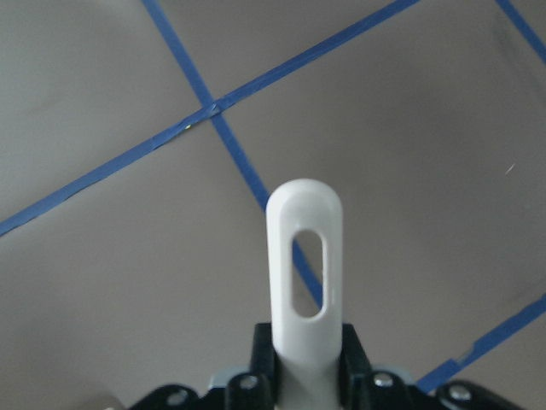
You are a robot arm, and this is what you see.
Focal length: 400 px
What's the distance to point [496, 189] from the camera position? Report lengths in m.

about 0.283 m

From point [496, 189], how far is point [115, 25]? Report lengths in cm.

about 31.3 cm

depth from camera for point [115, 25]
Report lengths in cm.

about 31.0 cm

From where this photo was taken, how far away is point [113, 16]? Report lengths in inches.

about 12.3 in

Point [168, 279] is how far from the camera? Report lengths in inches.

about 10.7 in

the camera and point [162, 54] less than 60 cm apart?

yes

